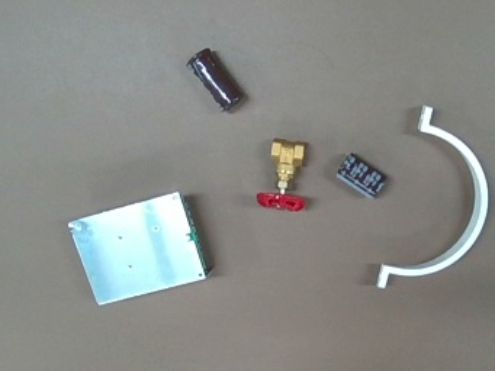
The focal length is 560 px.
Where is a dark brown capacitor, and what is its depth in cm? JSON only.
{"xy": [205, 63], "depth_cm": 57.2}
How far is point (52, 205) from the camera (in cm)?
64.1
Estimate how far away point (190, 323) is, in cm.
66.4
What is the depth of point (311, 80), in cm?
59.3
